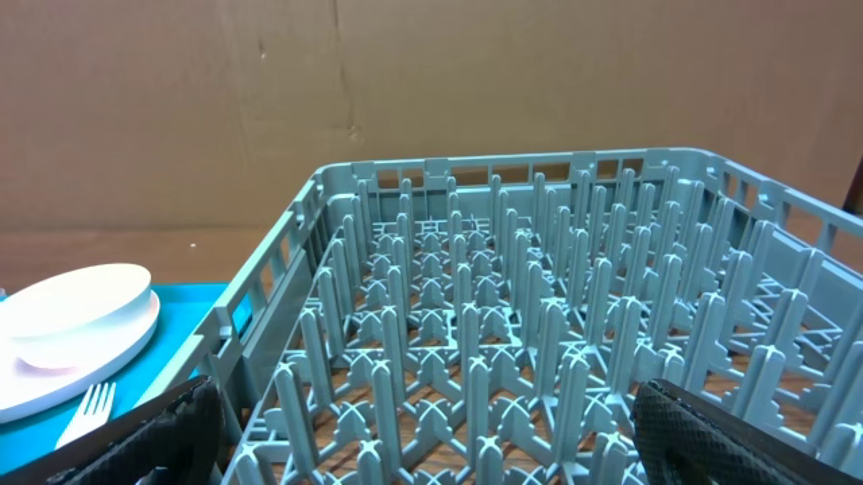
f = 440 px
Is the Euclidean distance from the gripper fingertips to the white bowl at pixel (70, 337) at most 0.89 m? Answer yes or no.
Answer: Yes
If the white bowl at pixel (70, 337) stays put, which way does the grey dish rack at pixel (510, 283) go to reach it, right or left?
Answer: left
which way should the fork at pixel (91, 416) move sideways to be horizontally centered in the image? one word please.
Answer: right
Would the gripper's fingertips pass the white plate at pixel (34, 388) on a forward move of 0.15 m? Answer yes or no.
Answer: No
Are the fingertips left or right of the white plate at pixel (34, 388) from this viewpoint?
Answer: right
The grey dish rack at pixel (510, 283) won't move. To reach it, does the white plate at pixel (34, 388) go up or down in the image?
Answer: up
